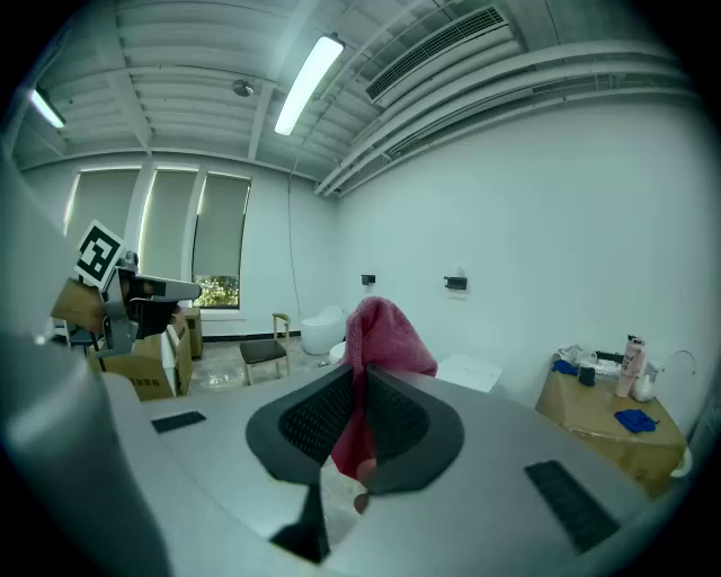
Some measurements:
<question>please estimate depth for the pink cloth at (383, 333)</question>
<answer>approximately 0.11 m</answer>
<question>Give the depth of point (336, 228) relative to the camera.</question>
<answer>approximately 2.93 m</answer>
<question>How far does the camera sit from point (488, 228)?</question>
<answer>approximately 1.10 m</answer>
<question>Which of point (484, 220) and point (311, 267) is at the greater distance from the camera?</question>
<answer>point (311, 267)</answer>
